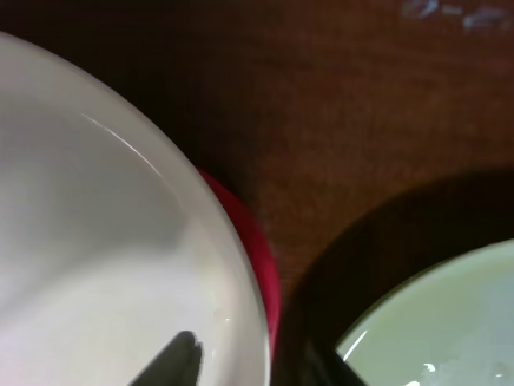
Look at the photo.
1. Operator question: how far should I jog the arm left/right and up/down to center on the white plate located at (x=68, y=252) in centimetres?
Left by 6.1 centimeters; up by 0.5 centimeters.
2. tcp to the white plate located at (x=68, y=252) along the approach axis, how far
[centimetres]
4.0 centimeters.
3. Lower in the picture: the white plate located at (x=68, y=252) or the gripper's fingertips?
The gripper's fingertips.
